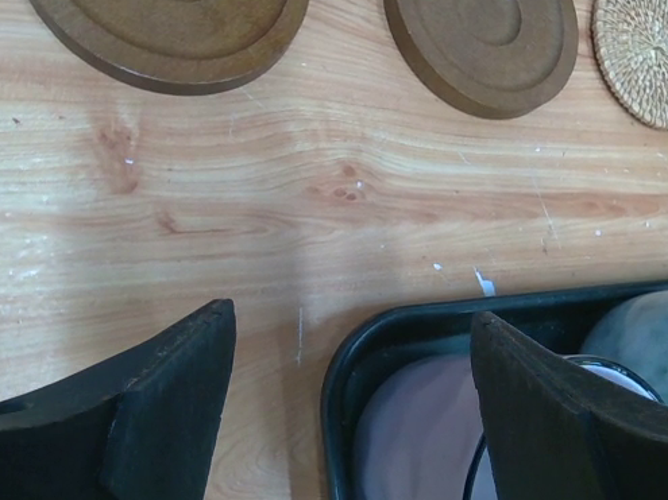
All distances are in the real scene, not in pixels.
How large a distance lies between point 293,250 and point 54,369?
9.4 cm

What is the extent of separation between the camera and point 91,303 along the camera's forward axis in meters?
0.184

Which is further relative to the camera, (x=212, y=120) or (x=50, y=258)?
(x=212, y=120)

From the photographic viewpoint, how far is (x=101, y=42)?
18.8 cm

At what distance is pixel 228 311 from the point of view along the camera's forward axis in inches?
5.77

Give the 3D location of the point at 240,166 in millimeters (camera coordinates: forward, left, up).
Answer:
(210, 37, 33)

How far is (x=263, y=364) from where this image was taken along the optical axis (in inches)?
7.99

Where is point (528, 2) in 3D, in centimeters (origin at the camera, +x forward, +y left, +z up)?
(26.6, -10.0, 12.7)

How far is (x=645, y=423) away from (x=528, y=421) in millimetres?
29

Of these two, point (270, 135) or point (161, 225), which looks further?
point (270, 135)

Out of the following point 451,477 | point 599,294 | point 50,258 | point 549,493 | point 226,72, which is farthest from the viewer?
point 599,294

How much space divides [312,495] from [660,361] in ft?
0.477

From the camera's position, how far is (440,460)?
145 millimetres

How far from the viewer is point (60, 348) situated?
7.05 inches

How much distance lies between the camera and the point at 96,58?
189mm

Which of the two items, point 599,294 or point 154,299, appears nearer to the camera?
point 154,299

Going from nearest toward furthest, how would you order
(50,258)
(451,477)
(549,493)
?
(549,493) → (451,477) → (50,258)

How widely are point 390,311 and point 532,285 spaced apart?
95 mm

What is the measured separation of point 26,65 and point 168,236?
0.076 meters

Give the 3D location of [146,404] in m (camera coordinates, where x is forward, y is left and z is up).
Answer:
(0.089, 0.032, -0.026)

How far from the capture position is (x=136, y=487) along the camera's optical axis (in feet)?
0.284

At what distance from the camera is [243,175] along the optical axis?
8.27 inches

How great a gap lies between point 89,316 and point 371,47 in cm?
16.3
